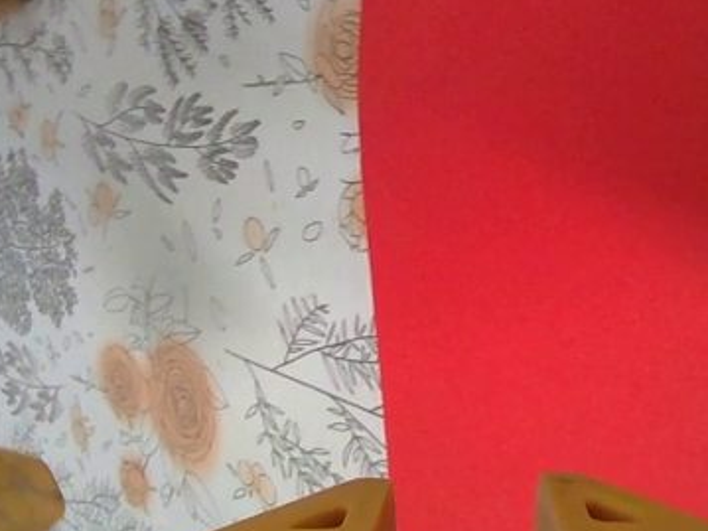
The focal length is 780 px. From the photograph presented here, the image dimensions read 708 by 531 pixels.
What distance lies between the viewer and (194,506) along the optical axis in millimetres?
276

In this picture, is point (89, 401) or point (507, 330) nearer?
point (507, 330)

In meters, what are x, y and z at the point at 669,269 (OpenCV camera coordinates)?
(0.055, 0.001, 0.129)

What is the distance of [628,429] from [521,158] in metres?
0.06

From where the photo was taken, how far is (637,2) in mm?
126

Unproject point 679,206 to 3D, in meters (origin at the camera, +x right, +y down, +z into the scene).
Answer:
(0.055, -0.010, 0.126)

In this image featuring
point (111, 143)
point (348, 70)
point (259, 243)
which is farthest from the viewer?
point (111, 143)

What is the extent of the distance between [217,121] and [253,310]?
0.181 ft

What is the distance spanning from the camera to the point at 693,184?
0.405 ft

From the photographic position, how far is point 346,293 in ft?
0.65

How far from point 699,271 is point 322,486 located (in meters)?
0.13

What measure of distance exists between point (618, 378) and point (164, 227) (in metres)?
0.17

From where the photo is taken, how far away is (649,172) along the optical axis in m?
0.13

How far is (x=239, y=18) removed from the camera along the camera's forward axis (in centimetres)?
21.3

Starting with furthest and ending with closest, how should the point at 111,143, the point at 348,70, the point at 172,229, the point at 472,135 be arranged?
1. the point at 111,143
2. the point at 172,229
3. the point at 348,70
4. the point at 472,135

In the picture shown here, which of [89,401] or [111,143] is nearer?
[111,143]

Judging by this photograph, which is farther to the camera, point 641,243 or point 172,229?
point 172,229

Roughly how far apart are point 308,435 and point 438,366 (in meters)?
0.06

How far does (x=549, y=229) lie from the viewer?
0.482ft

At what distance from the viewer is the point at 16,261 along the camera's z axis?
14.25 inches

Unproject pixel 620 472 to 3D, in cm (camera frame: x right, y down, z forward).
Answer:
(5.0, 3.9, 14.4)

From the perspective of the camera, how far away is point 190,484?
0.905 feet
